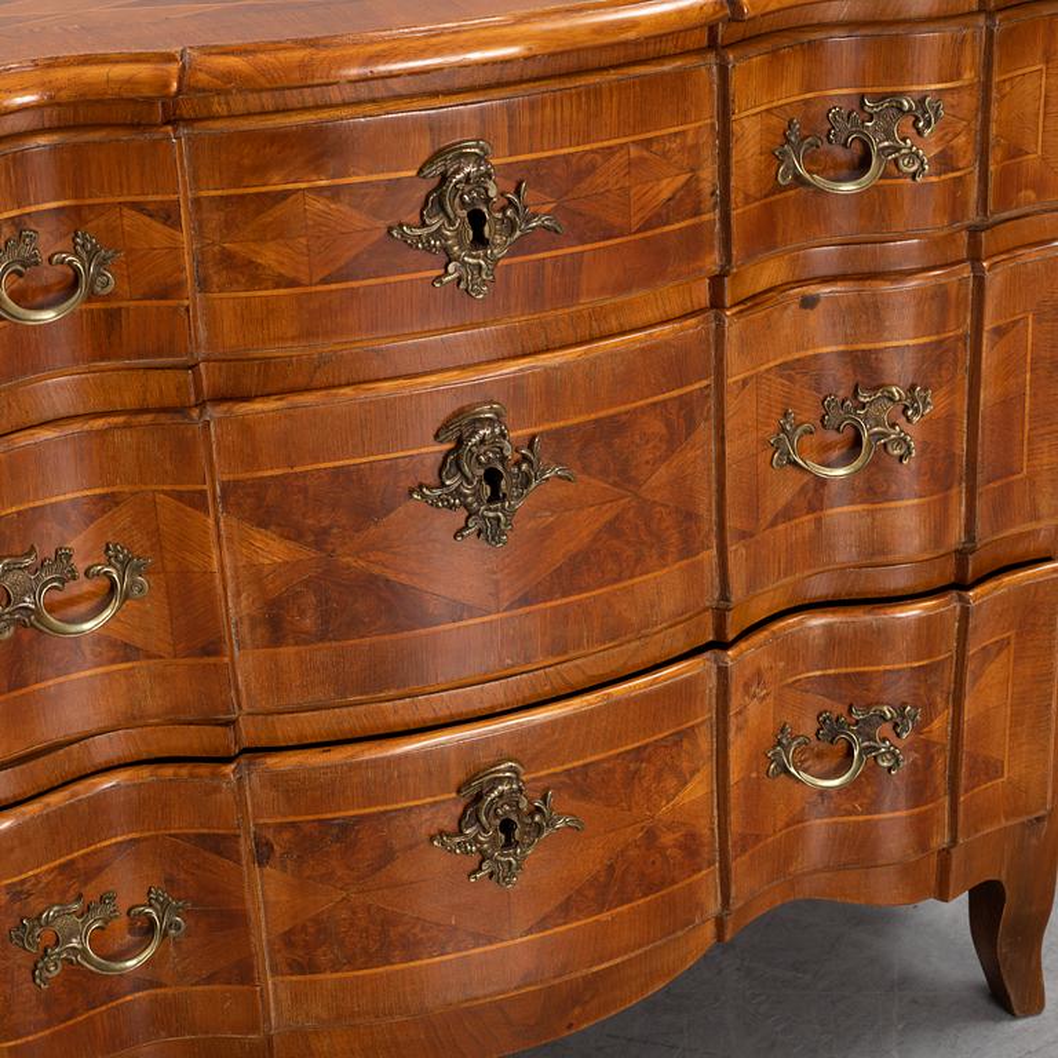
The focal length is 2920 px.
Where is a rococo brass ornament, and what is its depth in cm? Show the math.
Position in the image: (86, 926)
Edges: (15, 947), (186, 907)
Span in pixels = √((186 − 15)² + (947 − 907)²) = 176 px
True span ≈ 12.0 cm
Distance from the camera = focal length × true span / span in pixels = 2920 × 12.0 / 176 = 199.1 cm
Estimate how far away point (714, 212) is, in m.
1.98
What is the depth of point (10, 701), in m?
1.92
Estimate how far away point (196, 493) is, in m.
1.91
